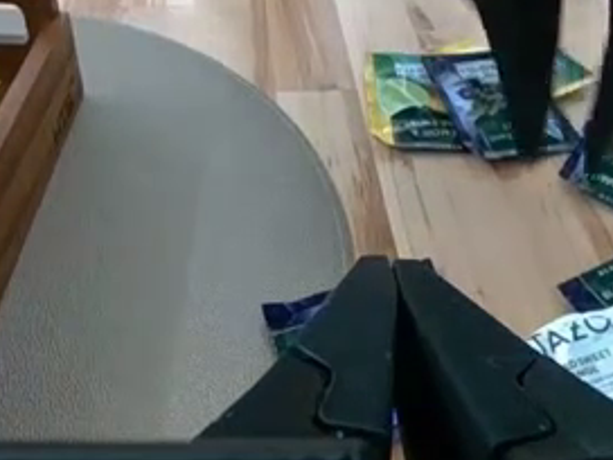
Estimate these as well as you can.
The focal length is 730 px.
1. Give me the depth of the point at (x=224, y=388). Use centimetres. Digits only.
26.6
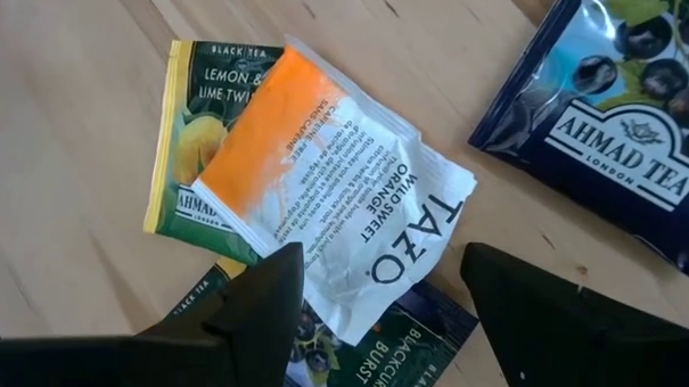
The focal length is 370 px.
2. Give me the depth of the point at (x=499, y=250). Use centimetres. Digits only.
9.8
